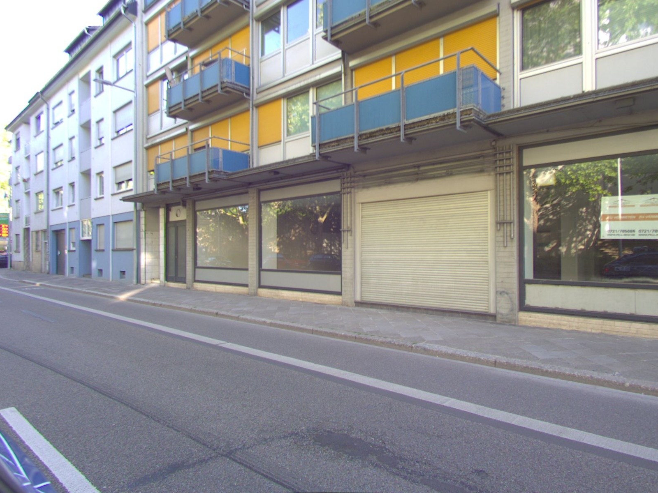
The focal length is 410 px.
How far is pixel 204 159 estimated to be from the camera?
41.3ft

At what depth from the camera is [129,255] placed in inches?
770

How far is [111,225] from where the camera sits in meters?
21.2

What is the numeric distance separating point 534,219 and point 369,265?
152 inches

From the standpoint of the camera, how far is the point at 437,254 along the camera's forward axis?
8.97 meters

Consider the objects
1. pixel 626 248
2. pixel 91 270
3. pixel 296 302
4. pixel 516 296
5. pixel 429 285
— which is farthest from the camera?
pixel 91 270

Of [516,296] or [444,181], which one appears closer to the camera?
[516,296]

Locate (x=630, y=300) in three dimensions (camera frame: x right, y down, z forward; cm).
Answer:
(494, 85, 665)

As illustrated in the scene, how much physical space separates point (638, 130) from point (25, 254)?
4115 cm

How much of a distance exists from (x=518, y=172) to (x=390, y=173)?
295 centimetres

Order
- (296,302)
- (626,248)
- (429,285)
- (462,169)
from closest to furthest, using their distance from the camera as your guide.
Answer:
(462,169), (429,285), (296,302), (626,248)

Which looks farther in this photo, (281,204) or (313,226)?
(313,226)

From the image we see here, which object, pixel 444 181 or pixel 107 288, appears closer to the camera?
pixel 444 181

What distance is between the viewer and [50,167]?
29101mm

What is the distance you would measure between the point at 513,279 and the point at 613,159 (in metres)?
2.61

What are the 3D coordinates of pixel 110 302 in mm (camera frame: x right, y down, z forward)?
(-7401, 1858, 14009)

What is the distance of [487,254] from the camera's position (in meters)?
8.23

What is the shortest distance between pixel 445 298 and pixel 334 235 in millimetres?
13393

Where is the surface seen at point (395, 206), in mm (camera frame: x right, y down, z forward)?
(1576, -912, 9688)

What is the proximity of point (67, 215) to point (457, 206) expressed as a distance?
26180 millimetres

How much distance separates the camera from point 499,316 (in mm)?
7967

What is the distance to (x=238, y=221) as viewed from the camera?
1740cm

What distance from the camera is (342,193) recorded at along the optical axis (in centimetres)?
1058
